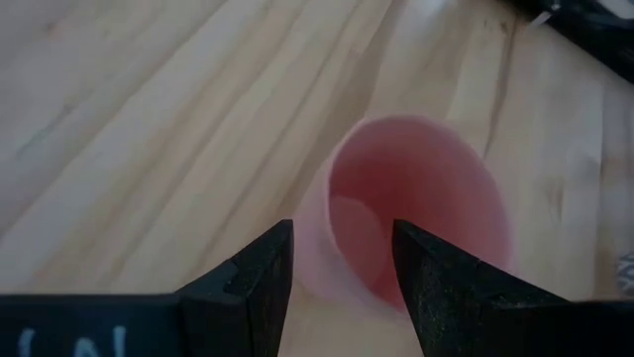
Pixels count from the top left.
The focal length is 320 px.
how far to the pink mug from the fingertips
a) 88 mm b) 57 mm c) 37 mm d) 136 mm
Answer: a)
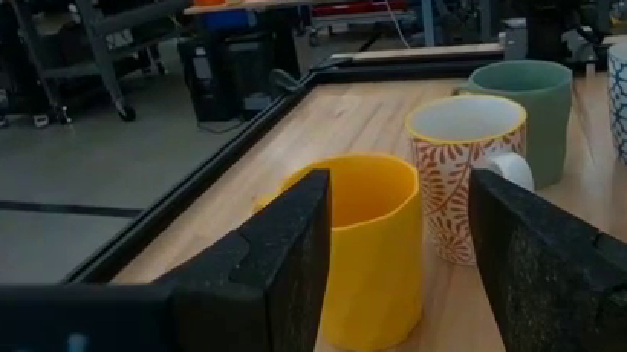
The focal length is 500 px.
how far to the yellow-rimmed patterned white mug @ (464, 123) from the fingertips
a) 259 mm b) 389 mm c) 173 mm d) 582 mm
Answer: a)
